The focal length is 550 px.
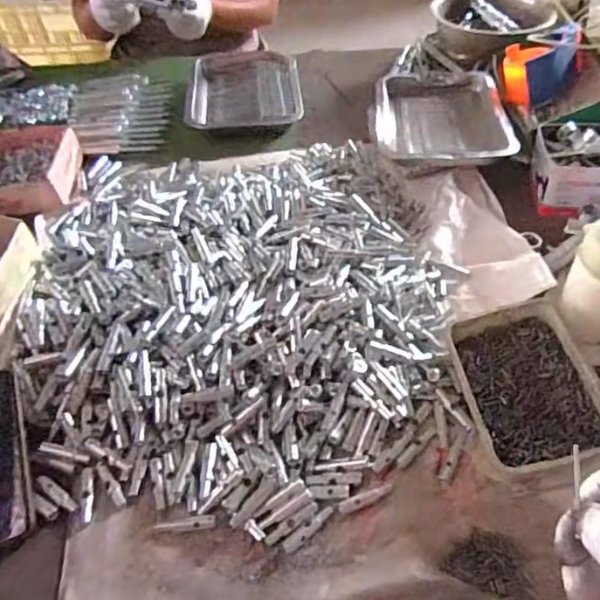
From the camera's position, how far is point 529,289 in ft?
1.958

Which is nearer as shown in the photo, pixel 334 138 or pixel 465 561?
pixel 465 561

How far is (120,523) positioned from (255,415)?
14.7 centimetres

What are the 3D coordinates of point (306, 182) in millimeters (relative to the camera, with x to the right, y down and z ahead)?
(10, -157, 736)

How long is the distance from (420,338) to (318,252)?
0.159 m

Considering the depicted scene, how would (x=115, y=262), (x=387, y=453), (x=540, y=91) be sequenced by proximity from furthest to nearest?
(x=540, y=91), (x=115, y=262), (x=387, y=453)

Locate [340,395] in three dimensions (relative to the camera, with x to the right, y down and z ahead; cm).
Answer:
(4.0, 9.2, 53.7)

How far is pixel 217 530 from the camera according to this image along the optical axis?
496 millimetres

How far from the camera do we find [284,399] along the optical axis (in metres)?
0.546

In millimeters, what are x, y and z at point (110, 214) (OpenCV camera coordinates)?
(-250, -116, 773)

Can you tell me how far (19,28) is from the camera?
70.87 inches

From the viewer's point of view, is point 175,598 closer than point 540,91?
Yes

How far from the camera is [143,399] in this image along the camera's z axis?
553 millimetres

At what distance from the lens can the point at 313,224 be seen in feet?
2.230

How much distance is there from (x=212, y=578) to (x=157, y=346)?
22.7cm

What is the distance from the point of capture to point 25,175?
0.858 meters

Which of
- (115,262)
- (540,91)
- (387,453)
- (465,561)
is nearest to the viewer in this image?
(465,561)

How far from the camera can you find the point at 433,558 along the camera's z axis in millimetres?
457

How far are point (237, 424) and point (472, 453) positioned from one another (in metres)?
0.226

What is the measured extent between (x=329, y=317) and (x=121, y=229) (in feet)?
0.974

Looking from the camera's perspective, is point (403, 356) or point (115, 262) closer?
point (403, 356)

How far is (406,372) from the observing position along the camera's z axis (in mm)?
560

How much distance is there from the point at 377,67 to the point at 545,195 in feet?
1.600
